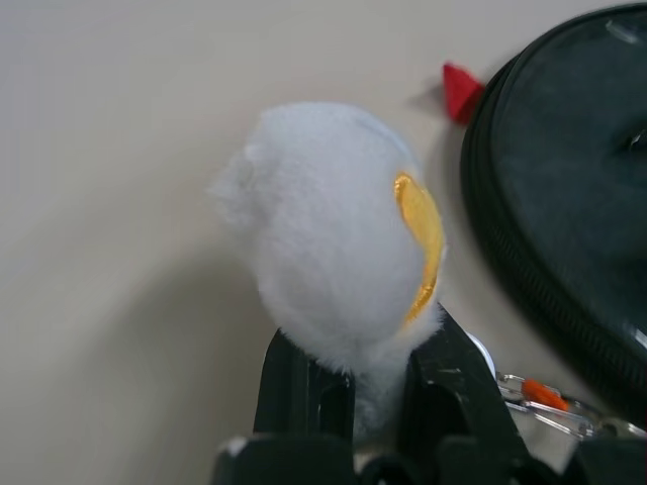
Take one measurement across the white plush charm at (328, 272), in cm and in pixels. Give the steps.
Physical size ≈ 3.4 cm
Endpoints: (264, 303), (439, 219)
Size in the image = √((439 − 264)² + (303 − 219)²) = 194 px
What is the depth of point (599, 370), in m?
0.110
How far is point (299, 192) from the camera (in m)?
0.062
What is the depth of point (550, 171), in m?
0.136
